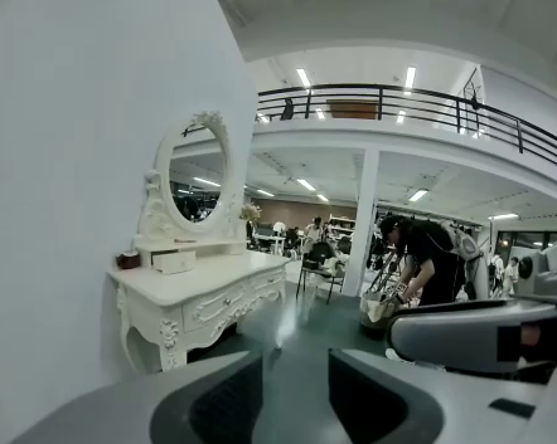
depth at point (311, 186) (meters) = 5.3
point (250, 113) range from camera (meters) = 1.5
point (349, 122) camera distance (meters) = 2.9
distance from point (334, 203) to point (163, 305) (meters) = 5.4
